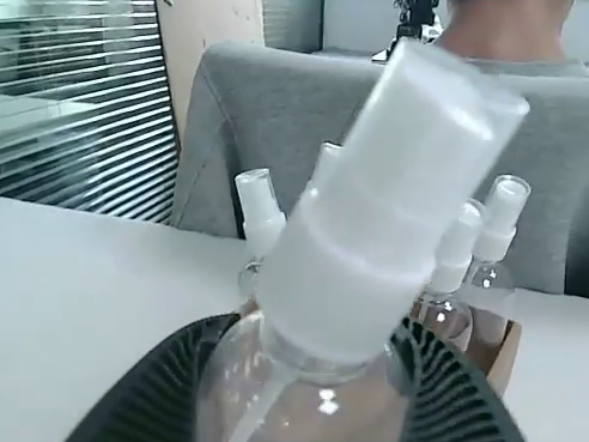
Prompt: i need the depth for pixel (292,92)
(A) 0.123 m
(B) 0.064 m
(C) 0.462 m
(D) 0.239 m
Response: C

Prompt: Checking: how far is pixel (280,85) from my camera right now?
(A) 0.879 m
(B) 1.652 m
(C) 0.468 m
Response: C

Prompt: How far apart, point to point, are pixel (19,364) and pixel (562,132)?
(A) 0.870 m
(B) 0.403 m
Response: B

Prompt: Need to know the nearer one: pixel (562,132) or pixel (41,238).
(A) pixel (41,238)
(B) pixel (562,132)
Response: B

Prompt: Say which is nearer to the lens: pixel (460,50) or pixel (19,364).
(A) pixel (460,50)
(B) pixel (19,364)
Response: B

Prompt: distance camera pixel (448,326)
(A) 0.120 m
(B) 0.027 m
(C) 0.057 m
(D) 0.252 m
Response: D

